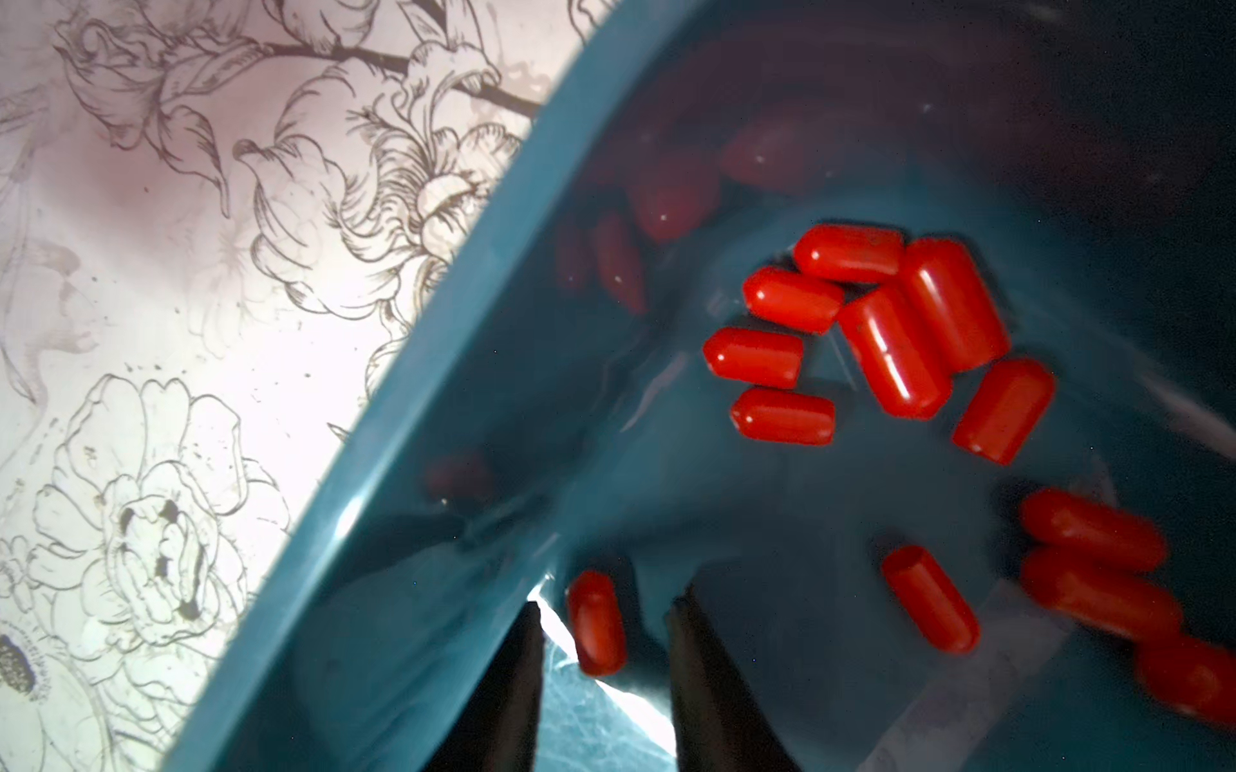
The physical width of the lone cap seen at (597, 621) comes out to 1.1cm.
The red cap seen at (890, 321) has a depth from the camera of 7.9cm.
Based on the photo, the length of the red cap seen at (890, 321) is estimated at 2.4cm.
